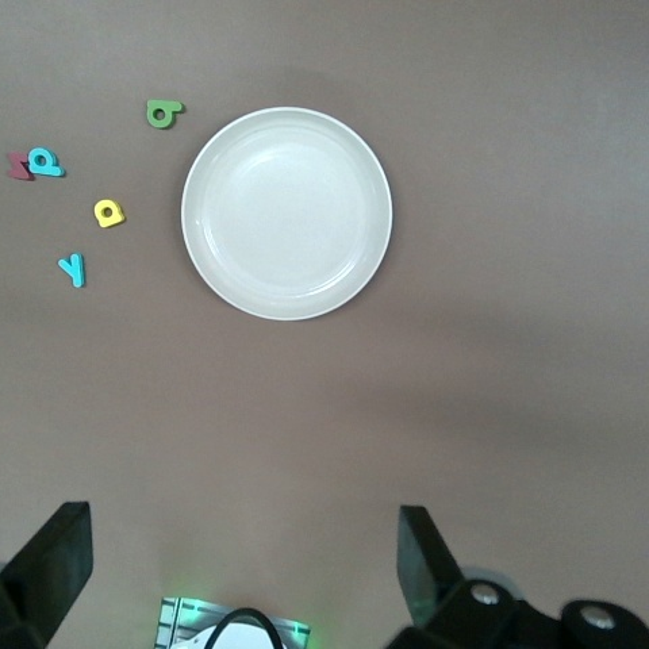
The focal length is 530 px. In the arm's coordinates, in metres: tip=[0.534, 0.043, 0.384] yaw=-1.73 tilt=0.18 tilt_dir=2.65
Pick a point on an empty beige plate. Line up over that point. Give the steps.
Empty beige plate: at (288, 214)
Where the gripper would land: (292, 277)
Gap right in the image ≈ -0.003 m
Gap up in the image ≈ 0.063 m
Image right, in the arm's axes = (cos(yaw), sin(yaw)) = (cos(-1.73), sin(-1.73)) = (-0.159, -0.987)
Image up, in the arm's axes = (-sin(yaw), cos(yaw)) = (0.987, -0.159)
Move = gap right × image right + gap up × image up = -0.003 × (-0.159, -0.987) + 0.063 × (0.987, -0.159) = (0.063, -0.007) m
New position = tip + move = (0.534, 0.043) + (0.063, -0.007) = (0.597, 0.036) m
Length of the move = √(0.063² + (-0.007)²) = 0.063 m
Lined up before moving (within 0.02 m)? 0.063 ≥ 0.02, so no
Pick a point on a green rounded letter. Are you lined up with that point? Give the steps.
Green rounded letter: at (161, 114)
Where the gripper would land: (292, 277)
Gap right in the image ≈ -0.124 m
Gap up in the image ≈ 0.157 m
Image right, in the arm's axes = (cos(yaw), sin(yaw)) = (cos(-1.73), sin(-1.73)) = (-0.159, -0.987)
Image up, in the arm's axes = (-sin(yaw), cos(yaw)) = (0.987, -0.159)
Move = gap right × image right + gap up × image up = -0.124 × (-0.159, -0.987) + 0.157 × (0.987, -0.159) = (0.175, 0.097) m
New position = tip + move = (0.534, 0.043) + (0.175, 0.097) = (0.709, 0.140) m
Length of the move = √(0.175² + 0.097²) = 0.200 m
Lined up (within 0.02 m)? 0.200 ≥ 0.02, so no
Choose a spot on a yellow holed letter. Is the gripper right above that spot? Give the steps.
Yellow holed letter: at (110, 211)
Where the gripper would land: (292, 277)
Gap right in the image ≈ -0.183 m
Gap up in the image ≈ 0.067 m
Image right, in the arm's axes = (cos(yaw), sin(yaw)) = (cos(-1.73), sin(-1.73)) = (-0.159, -0.987)
Image up, in the arm's axes = (-sin(yaw), cos(yaw)) = (0.987, -0.159)
Move = gap right × image right + gap up × image up = -0.183 × (-0.159, -0.987) + 0.067 × (0.987, -0.159) = (0.095, 0.170) m
New position = tip + move = (0.534, 0.043) + (0.095, 0.170) = (0.629, 0.213) m
Length of the move = √(0.095² + 0.170²) = 0.195 m
Lined up (within 0.02 m)? 0.195 ≥ 0.02, so no
